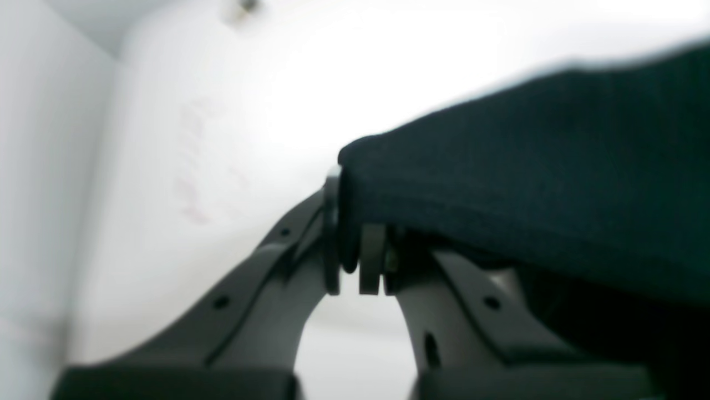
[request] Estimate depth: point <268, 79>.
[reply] Point <268, 79> sits about 38.6 centimeters away.
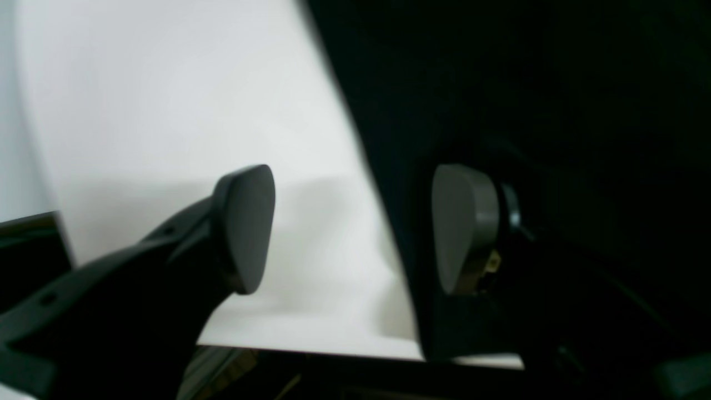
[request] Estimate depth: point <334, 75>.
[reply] Point <334, 75> sits about 17.5 centimeters away.
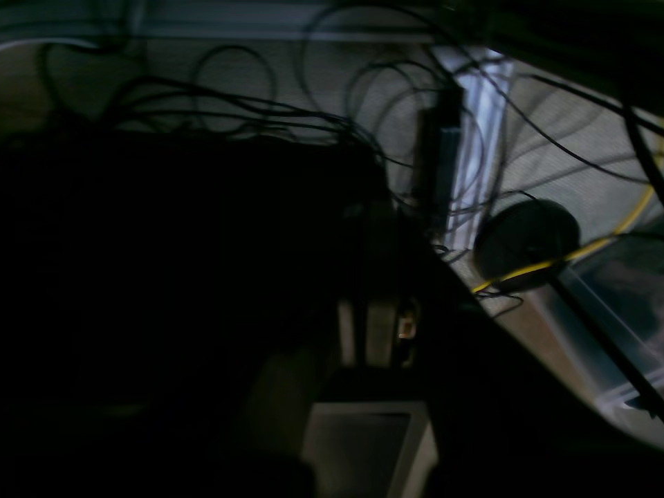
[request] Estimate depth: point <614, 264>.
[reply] Point <614, 264> sits about 72.4 centimeters away.
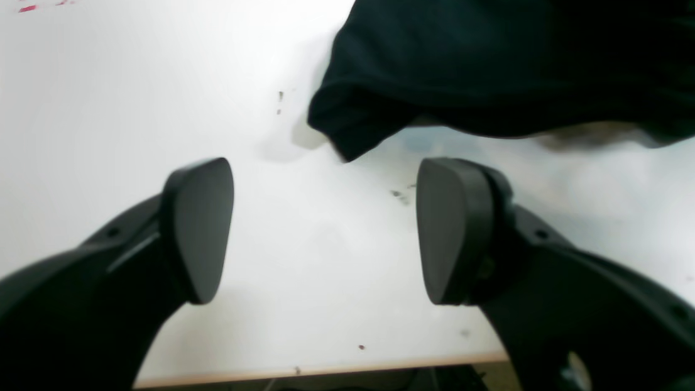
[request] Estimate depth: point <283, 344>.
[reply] Point <283, 344> sits about 18.5 centimeters away.
